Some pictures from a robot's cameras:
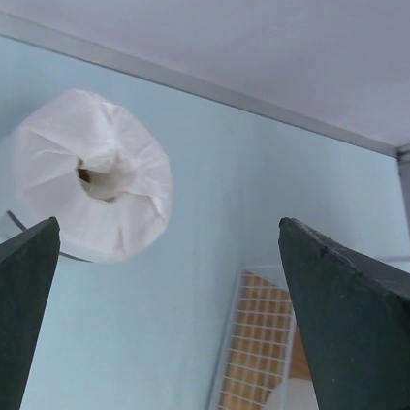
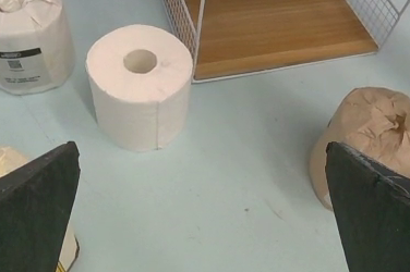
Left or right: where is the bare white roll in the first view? left
